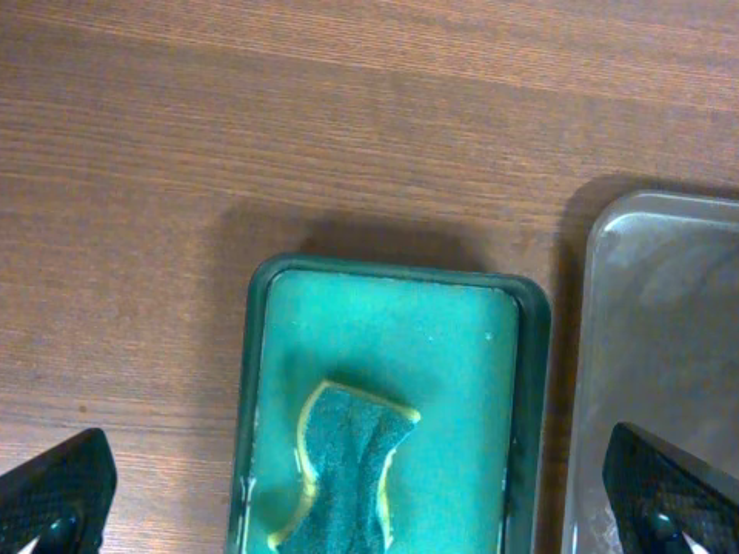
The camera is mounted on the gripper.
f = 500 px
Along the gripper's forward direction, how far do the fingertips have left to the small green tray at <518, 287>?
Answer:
8.7 inches.
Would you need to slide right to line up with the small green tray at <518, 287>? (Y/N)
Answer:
Y.
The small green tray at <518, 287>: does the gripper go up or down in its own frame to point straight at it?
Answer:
Down.
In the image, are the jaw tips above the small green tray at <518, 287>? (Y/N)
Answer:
N.
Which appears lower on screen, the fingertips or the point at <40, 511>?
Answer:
The point at <40, 511>.
